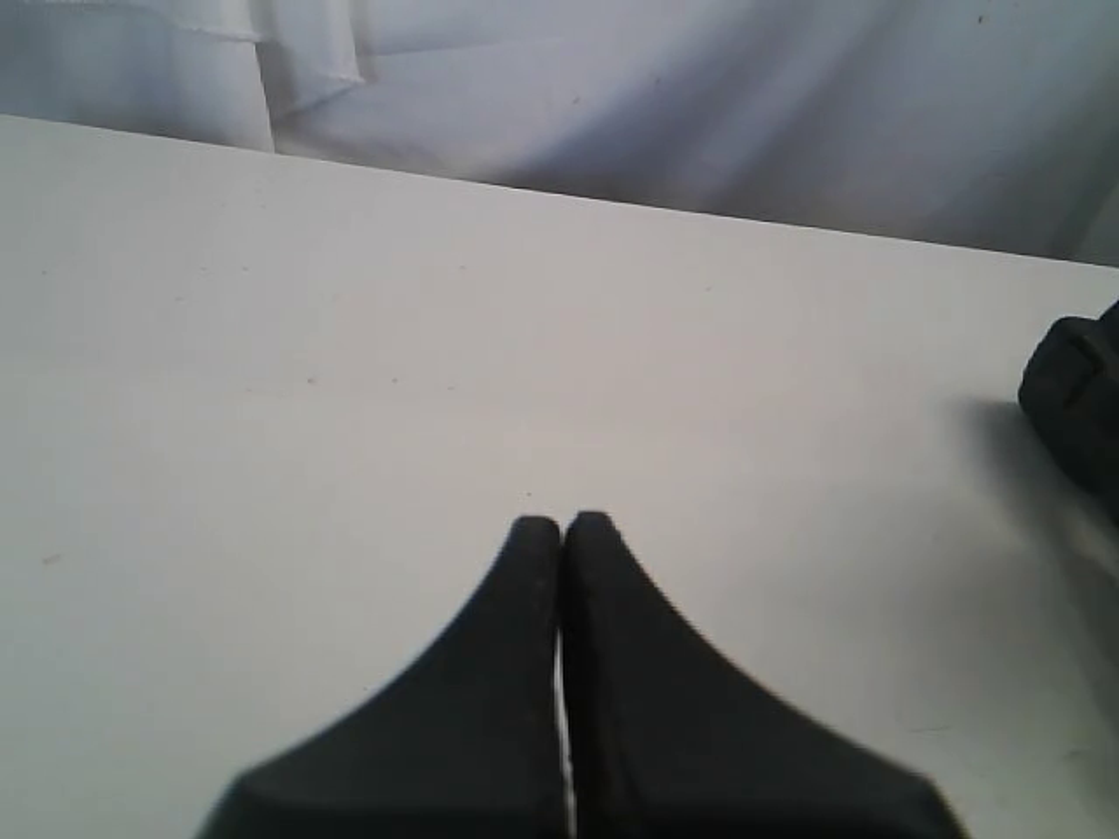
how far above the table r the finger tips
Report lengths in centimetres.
17.3

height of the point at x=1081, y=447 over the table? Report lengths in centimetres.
2.7

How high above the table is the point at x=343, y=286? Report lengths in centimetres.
0.0

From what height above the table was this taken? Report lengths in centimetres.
26.7

